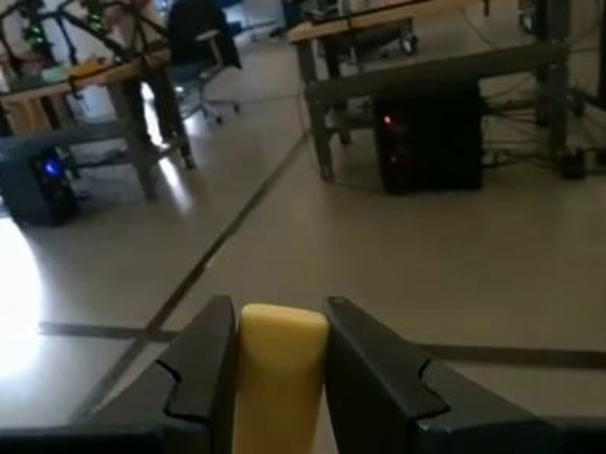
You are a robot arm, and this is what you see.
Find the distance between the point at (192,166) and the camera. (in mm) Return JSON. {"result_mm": 3577}
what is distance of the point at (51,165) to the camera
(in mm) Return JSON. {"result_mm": 3259}
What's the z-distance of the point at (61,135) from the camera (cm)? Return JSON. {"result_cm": 327.7}
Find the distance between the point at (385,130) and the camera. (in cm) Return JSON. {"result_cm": 261.4}
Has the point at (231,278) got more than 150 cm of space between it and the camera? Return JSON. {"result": true}
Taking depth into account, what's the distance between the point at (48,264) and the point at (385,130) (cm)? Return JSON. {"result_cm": 188.4}
